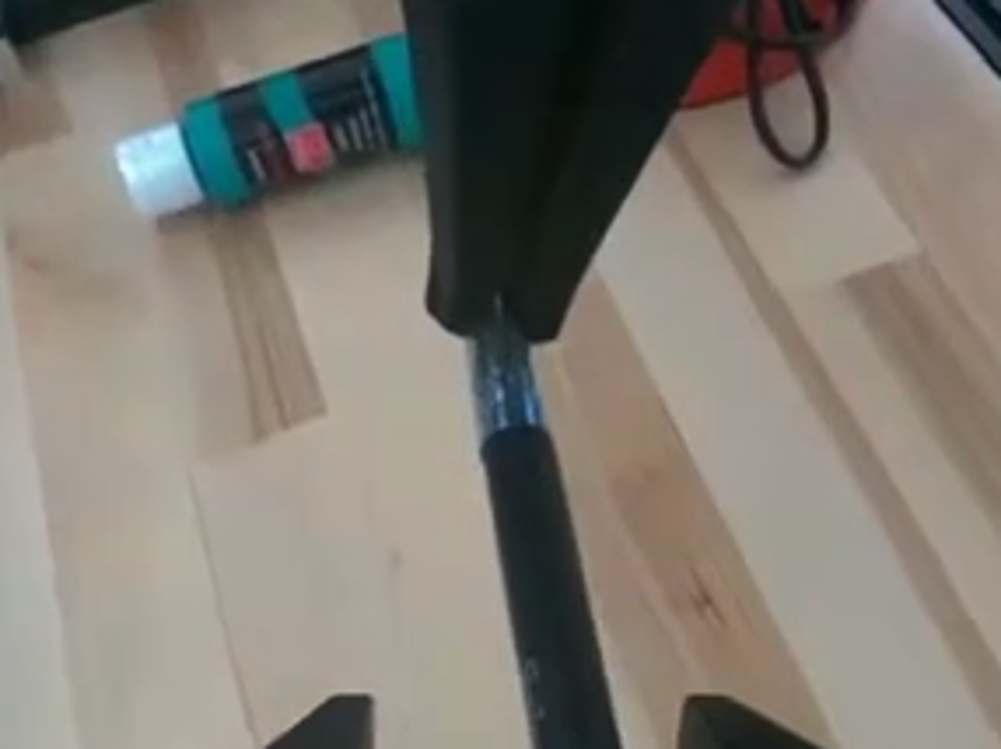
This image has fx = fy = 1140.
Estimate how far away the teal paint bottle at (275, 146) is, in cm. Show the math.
Actual size: about 3.2 cm
Opposite edges: (255, 83), (287, 183)
Size in pixels = sqrt((287 - 255)^2 + (183 - 83)^2) = 105 px
Distance = focal length * actual size / size in pixels = 1140 * 3.2 / 105 = 34.7 cm
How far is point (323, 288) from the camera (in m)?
0.357
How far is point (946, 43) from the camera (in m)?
0.365
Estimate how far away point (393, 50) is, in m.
0.357
